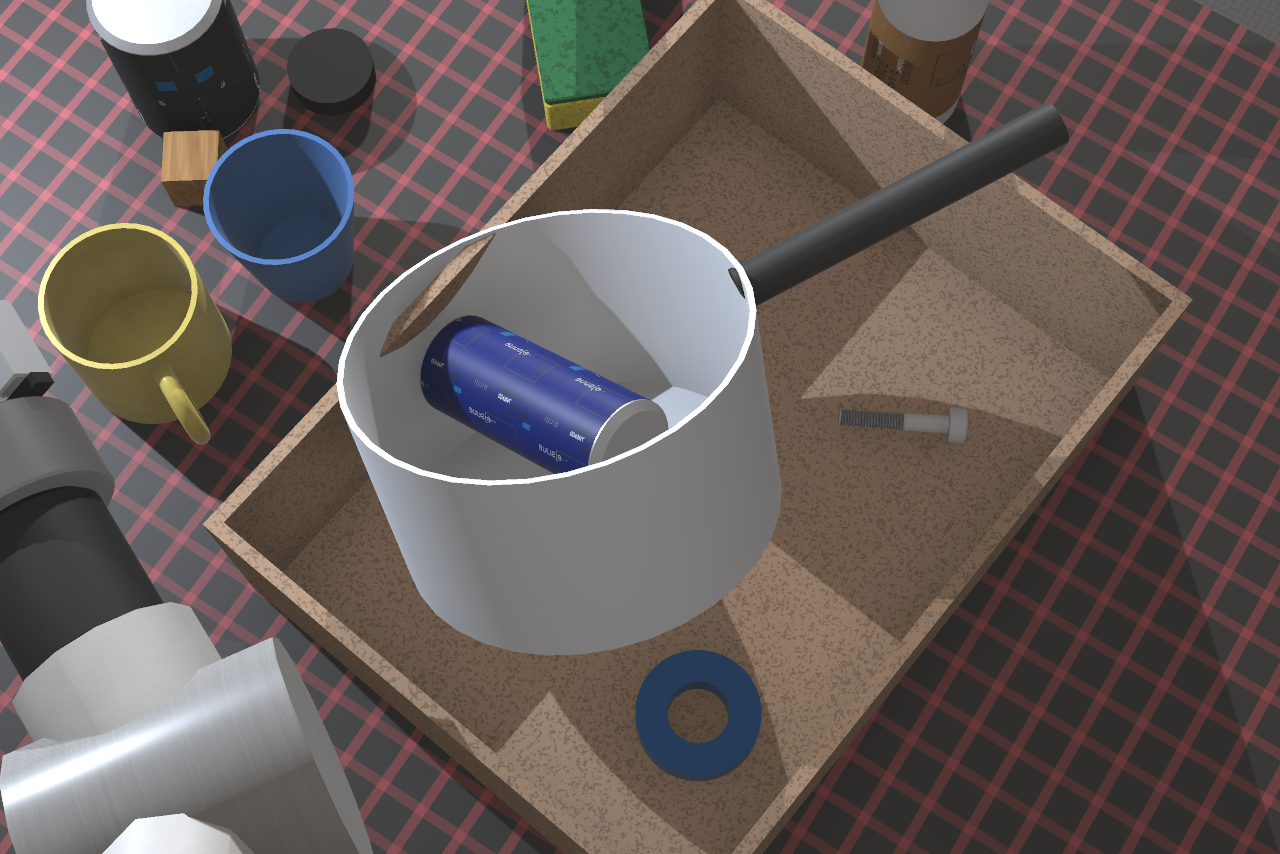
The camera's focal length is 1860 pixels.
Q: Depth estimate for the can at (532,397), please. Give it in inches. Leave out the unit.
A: 35.2
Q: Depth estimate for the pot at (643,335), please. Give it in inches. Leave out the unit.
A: 38.7
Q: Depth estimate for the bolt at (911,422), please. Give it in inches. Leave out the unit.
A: 40.0
